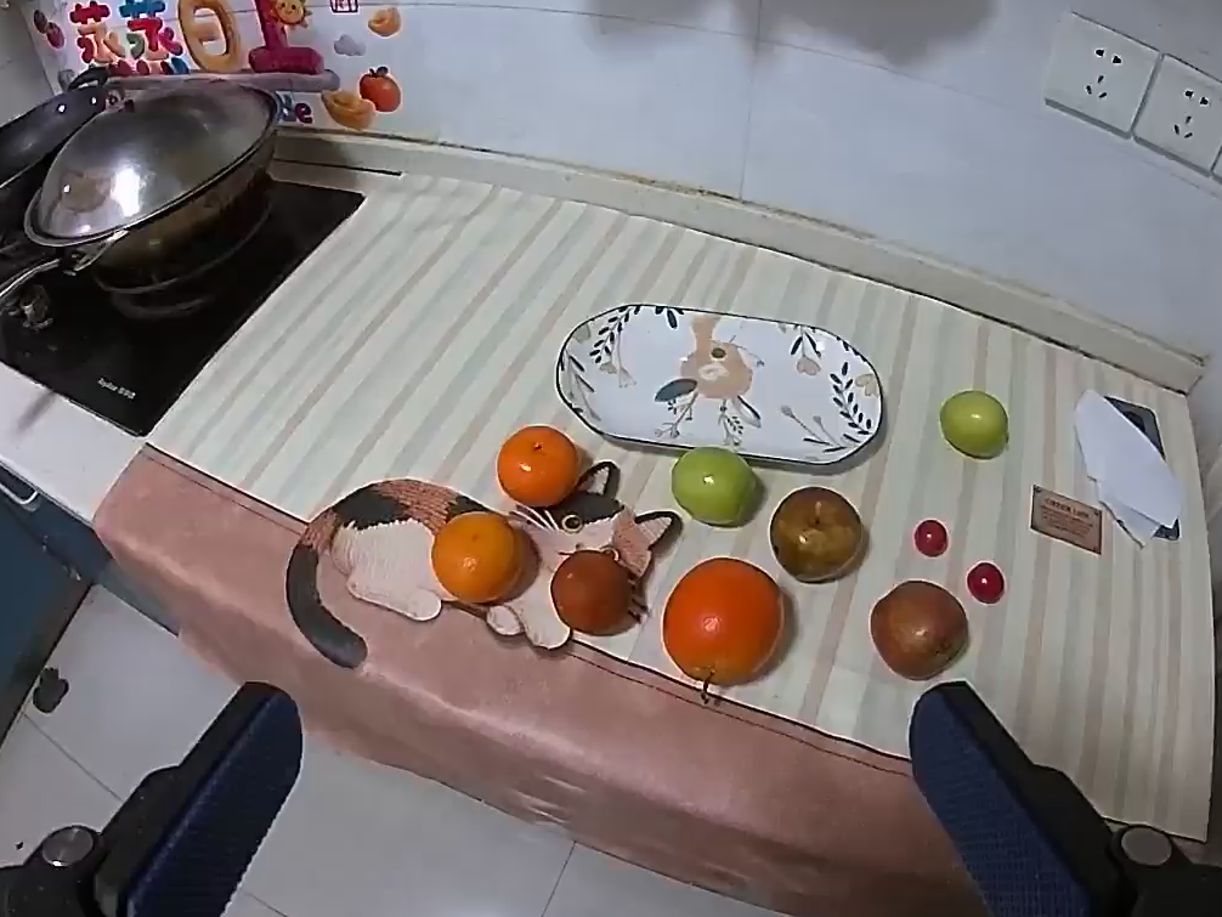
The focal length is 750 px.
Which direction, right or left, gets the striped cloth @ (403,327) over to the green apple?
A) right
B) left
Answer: A
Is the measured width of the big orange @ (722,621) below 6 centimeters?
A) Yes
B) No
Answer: B
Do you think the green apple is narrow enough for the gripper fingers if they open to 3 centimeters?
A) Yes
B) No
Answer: B
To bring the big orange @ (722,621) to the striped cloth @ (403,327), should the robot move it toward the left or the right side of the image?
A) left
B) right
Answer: A
